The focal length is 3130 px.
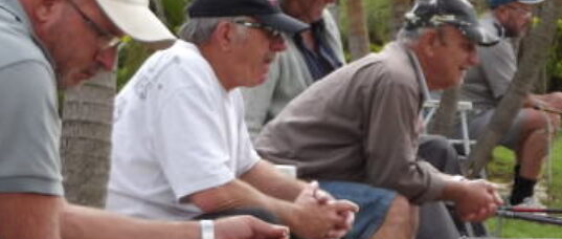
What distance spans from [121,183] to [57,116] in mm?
2888

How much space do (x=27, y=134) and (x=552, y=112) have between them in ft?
40.3

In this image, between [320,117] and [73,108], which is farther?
[320,117]

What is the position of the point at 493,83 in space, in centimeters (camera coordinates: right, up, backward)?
(120, 20, -1762)

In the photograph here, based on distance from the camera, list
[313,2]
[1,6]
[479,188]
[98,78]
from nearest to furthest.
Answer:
[1,6], [98,78], [479,188], [313,2]

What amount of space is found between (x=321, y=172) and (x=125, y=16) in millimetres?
4790

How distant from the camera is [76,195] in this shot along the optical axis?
8833 mm

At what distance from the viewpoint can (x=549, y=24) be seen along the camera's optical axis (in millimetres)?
16435

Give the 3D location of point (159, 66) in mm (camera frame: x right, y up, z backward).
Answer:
(-329, 143, -8478)

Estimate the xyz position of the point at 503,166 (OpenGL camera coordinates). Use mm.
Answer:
(1660, -347, -23304)

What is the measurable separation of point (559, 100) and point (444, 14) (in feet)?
23.6

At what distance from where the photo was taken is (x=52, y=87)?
5.79 meters

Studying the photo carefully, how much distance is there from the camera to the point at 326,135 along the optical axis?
1077 centimetres

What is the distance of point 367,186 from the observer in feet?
34.3

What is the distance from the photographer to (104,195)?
856 cm

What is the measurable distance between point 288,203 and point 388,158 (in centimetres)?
198

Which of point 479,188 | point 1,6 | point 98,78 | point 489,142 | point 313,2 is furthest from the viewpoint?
point 489,142

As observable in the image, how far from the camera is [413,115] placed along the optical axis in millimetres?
10537

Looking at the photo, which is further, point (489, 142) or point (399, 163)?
point (489, 142)

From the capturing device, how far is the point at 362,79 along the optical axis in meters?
10.6

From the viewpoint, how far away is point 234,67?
28.5ft

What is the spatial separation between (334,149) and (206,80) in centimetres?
241
